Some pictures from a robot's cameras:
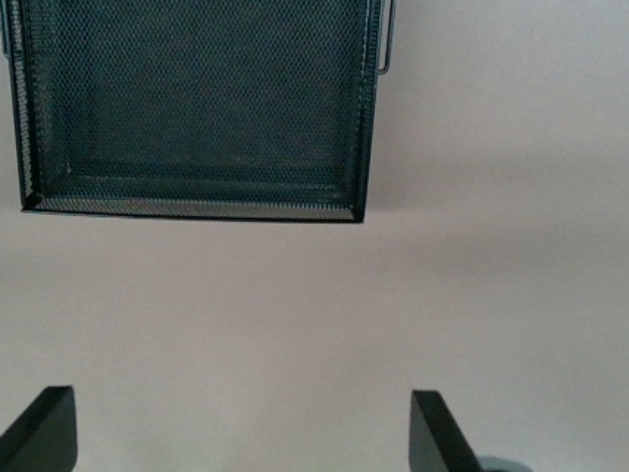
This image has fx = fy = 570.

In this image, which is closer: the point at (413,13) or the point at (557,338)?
the point at (413,13)
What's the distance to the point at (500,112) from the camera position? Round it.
55 cm
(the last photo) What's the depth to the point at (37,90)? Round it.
39 cm
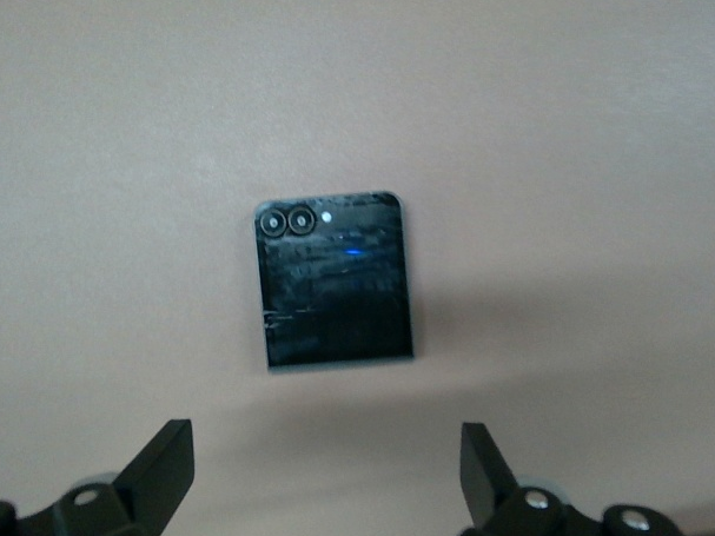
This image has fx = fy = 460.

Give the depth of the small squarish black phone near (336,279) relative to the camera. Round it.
22 cm
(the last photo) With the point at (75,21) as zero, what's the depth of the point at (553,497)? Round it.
-12 cm
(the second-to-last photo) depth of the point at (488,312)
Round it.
63 cm
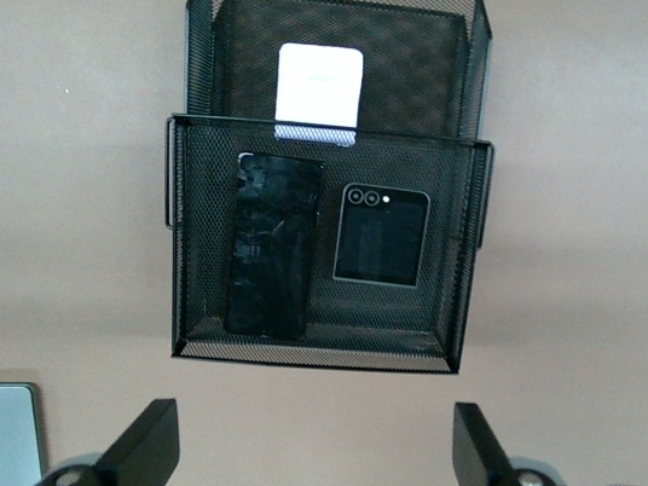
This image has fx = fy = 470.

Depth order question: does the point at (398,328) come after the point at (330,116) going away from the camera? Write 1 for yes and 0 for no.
1
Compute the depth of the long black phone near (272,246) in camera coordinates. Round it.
39 cm
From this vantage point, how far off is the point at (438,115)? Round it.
50 cm
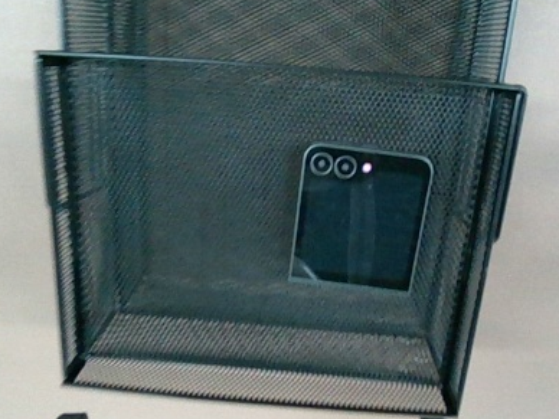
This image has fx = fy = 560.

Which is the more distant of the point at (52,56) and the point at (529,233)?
the point at (529,233)
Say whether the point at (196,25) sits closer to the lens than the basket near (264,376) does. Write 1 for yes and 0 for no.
0
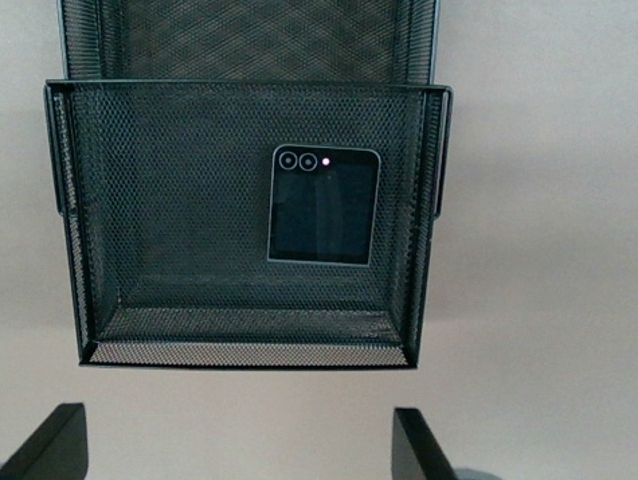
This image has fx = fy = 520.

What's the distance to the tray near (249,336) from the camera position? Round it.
41 cm
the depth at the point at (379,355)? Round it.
39 cm
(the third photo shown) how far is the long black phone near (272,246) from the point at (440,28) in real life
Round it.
29 cm
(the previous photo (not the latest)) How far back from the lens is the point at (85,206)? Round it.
35 cm
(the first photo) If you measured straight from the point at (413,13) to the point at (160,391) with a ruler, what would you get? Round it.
47 cm
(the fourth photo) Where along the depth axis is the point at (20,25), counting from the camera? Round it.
43 cm
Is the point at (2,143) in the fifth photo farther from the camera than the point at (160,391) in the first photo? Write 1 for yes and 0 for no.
0
